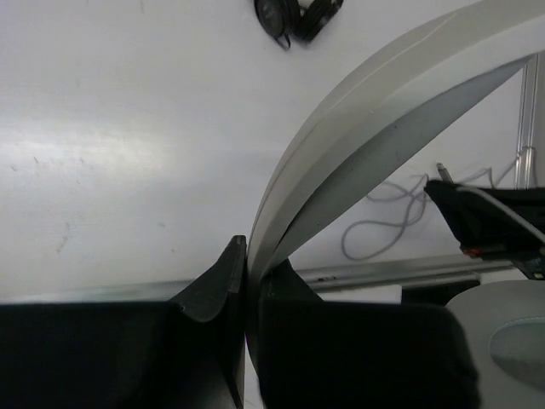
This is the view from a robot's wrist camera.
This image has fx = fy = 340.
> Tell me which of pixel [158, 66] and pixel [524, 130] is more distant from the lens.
pixel [524, 130]
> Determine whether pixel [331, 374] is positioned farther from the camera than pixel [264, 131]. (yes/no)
no
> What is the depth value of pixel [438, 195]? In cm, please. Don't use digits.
thirty-eight centimetres
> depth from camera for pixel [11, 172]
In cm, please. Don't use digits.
forty-one centimetres
